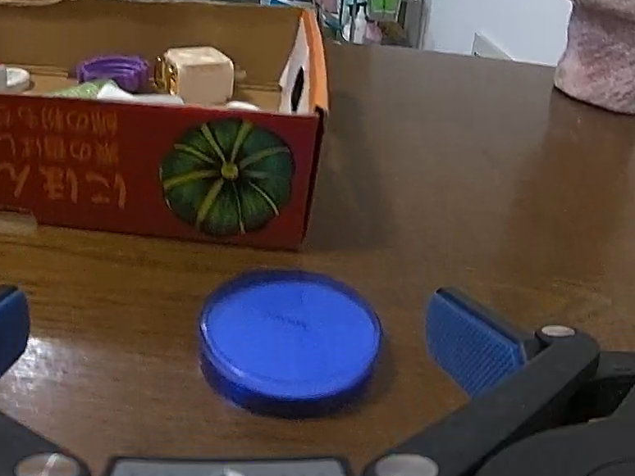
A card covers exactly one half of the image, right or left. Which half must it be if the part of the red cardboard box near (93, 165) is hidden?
left
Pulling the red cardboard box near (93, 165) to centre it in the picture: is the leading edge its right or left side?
right
